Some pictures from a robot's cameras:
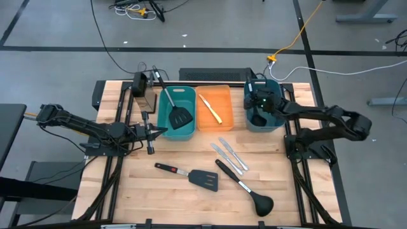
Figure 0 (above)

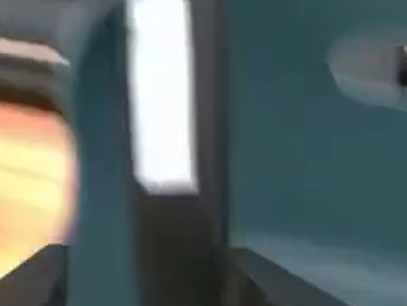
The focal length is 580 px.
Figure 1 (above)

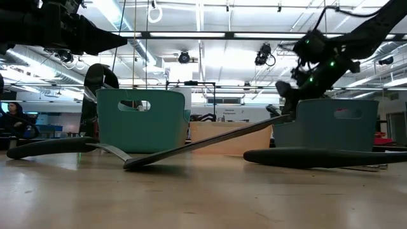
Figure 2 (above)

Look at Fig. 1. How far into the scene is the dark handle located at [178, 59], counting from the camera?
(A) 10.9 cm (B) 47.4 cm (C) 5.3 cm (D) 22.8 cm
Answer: A
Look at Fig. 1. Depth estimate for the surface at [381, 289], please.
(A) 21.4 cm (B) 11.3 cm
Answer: A
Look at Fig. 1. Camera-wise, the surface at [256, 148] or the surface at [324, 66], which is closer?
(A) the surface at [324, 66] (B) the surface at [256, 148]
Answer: A
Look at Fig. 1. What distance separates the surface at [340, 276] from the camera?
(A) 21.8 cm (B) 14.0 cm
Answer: A
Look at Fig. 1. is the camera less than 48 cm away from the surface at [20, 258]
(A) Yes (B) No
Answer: A
